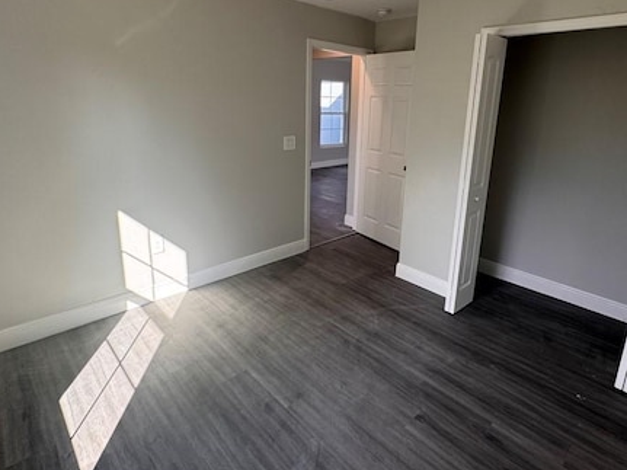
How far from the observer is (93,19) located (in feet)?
8.17

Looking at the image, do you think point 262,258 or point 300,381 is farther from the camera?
point 262,258

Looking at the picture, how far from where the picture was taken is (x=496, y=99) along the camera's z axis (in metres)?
2.77

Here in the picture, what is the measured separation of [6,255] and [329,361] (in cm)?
219

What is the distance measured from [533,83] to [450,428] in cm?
287

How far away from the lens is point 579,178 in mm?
3118

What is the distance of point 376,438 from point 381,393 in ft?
1.05

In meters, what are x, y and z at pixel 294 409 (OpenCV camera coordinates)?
(-0.09, 0.97, 2.29)

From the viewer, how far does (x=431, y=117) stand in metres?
3.15

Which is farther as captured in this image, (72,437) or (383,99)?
(383,99)

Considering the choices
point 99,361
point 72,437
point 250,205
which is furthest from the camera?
point 250,205

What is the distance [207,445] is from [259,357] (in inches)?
27.3

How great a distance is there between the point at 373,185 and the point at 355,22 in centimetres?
187

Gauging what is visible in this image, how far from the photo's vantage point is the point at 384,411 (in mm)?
2275

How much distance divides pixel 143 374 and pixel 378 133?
10.6 feet

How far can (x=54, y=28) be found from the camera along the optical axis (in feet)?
7.78

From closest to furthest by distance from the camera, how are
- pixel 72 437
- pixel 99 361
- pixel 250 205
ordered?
1. pixel 72 437
2. pixel 99 361
3. pixel 250 205

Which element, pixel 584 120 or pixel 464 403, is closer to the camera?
pixel 464 403

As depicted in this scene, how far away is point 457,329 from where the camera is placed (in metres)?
3.00

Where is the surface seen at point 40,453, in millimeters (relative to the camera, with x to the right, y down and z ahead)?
(-1308, 1034, 2064)

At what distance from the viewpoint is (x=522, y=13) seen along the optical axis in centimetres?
243

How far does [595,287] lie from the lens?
10.6ft

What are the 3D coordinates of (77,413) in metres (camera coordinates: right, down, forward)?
(-1.27, 0.95, 2.29)
